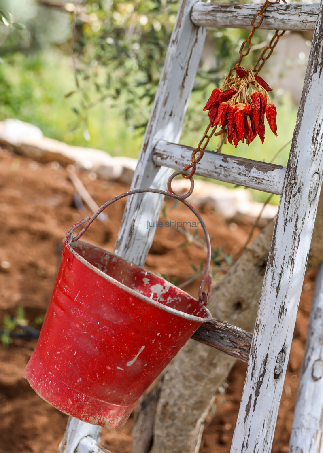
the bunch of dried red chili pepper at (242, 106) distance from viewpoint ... 102.7 centimeters
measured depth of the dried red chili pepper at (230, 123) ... 103.9 centimeters
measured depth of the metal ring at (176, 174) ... 111.3 centimeters
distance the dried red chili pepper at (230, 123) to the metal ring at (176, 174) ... 14.1 centimeters
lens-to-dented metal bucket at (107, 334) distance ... 102.3 centimeters
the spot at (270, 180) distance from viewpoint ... 104.6 centimeters
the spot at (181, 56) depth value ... 122.0 centimeters
